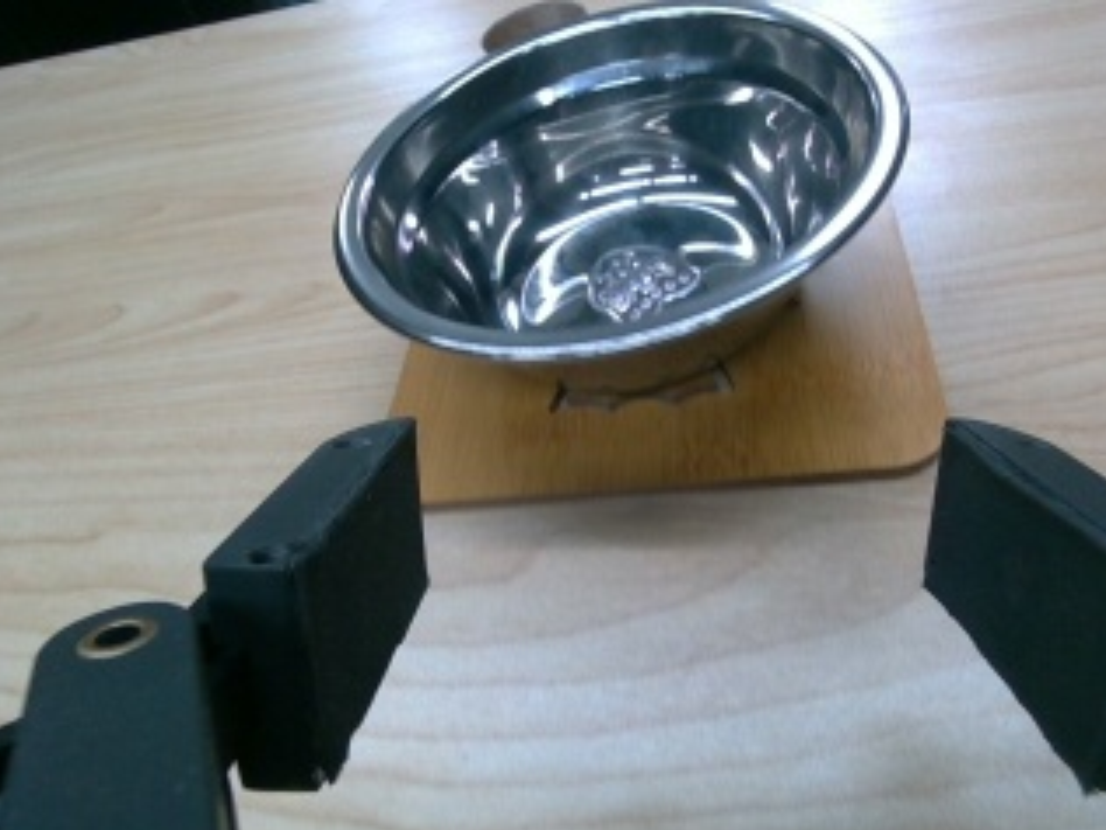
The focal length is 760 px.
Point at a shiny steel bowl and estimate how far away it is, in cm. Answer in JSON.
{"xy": [596, 204], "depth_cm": 22.5}
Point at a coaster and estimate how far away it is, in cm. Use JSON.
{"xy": [831, 411], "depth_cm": 17.5}
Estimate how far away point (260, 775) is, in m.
0.071
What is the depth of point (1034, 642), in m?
0.078
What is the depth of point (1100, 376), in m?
0.169
